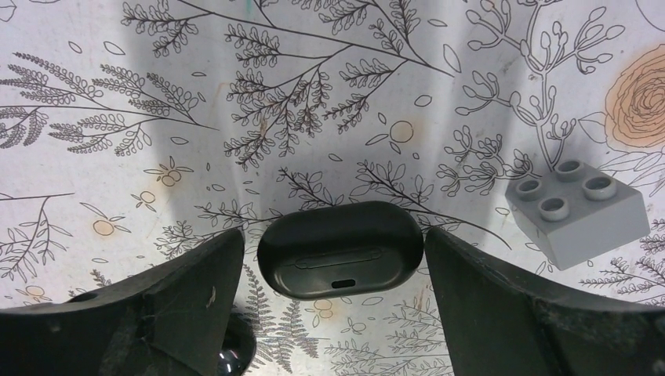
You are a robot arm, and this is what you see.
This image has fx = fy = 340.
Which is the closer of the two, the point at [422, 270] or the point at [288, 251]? point at [288, 251]
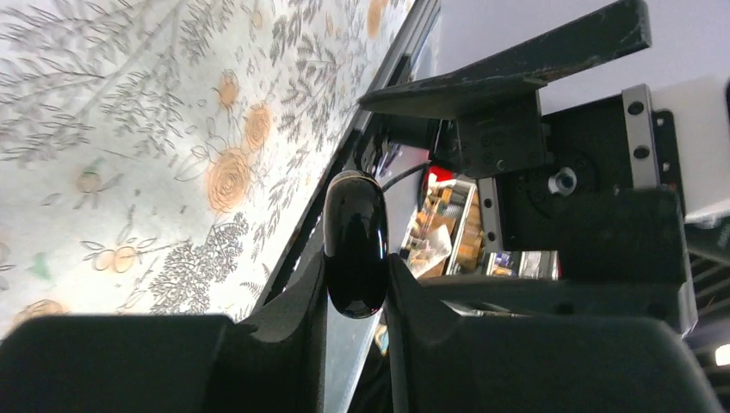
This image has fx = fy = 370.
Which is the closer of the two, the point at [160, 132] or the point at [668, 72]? point at [160, 132]
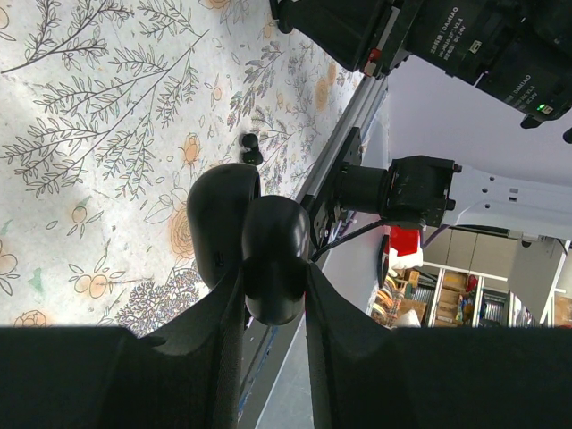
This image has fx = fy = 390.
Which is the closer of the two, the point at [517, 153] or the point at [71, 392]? point at [71, 392]
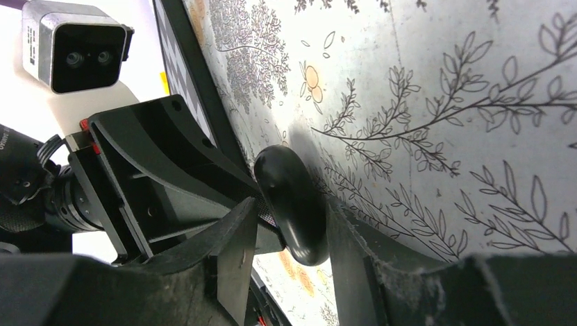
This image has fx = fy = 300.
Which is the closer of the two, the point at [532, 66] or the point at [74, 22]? point at [532, 66]
